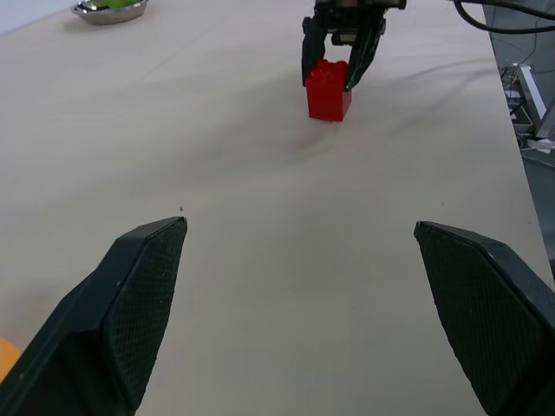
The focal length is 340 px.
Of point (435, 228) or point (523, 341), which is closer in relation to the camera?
point (523, 341)

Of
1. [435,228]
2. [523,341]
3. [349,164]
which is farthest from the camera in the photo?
[349,164]

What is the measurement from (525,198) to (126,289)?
25.5 centimetres

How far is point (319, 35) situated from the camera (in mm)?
307

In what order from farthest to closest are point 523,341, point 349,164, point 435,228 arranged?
point 349,164, point 435,228, point 523,341

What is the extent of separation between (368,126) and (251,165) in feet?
0.366

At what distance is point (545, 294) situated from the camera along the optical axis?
62 mm

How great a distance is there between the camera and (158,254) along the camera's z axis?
7.9 centimetres

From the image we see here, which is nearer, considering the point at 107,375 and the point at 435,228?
the point at 107,375

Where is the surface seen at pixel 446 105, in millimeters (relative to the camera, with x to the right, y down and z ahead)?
(159, -99, 321)

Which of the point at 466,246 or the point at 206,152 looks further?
the point at 206,152

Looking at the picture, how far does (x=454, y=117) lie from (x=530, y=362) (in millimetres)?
294

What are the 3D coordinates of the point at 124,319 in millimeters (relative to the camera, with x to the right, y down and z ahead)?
(-28, 20, 62)

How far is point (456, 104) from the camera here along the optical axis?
32.1cm

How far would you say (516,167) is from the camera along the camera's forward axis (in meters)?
0.251

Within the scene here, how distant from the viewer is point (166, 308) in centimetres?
8.3

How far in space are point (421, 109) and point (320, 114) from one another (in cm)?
9.5

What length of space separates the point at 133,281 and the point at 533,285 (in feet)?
0.249

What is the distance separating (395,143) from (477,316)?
0.232m

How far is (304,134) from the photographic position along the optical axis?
0.305m

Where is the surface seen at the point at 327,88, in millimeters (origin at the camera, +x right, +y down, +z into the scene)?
(44, -106, 298)

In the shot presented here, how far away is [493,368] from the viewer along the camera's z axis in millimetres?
66

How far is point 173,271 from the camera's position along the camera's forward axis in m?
0.089
